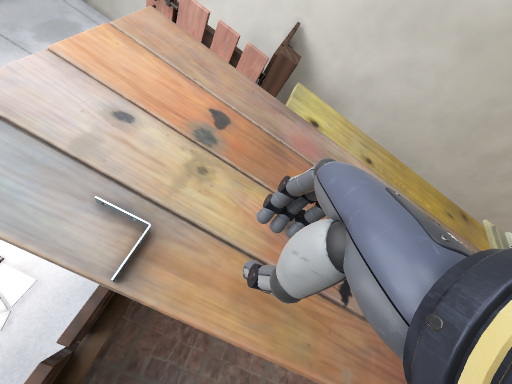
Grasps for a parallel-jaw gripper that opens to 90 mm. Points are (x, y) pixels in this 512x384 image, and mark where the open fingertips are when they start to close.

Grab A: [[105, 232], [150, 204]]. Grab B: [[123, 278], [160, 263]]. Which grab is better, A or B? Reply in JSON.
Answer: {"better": "A", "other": "finger_hits_object"}

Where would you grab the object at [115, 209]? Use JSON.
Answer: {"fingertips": [[89, 197], [146, 250]]}

